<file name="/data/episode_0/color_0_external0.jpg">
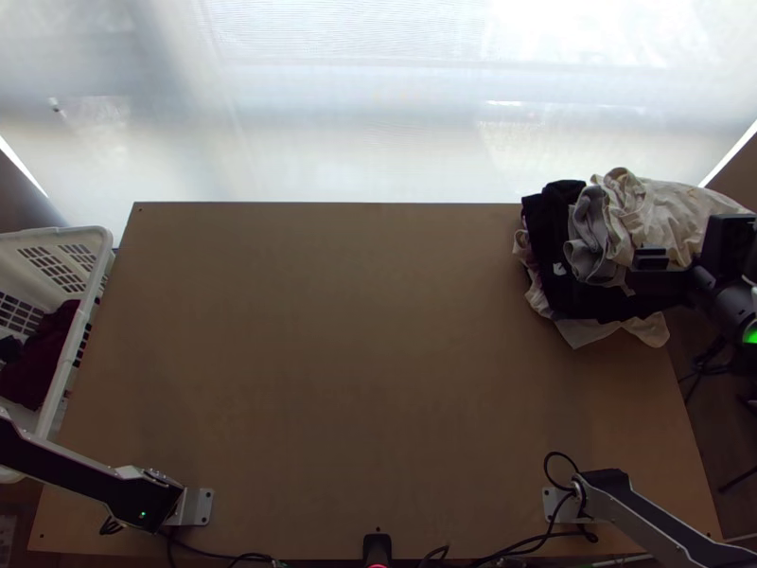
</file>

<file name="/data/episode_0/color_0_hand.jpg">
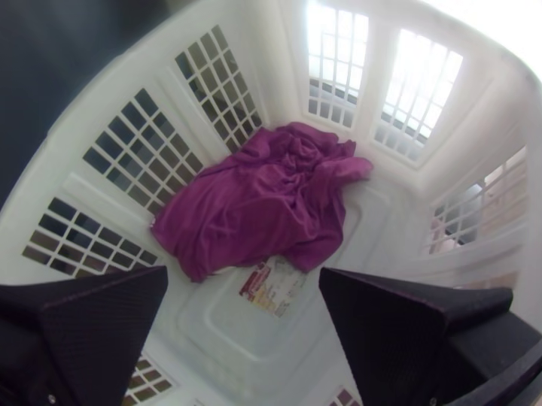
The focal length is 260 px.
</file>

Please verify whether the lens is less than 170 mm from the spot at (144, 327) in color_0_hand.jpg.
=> yes
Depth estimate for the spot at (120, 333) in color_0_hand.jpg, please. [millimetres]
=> approximately 64 mm
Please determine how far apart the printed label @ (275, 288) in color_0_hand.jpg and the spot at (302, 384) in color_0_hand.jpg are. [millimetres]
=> approximately 130 mm
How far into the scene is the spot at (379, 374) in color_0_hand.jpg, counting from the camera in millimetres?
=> approximately 63 mm
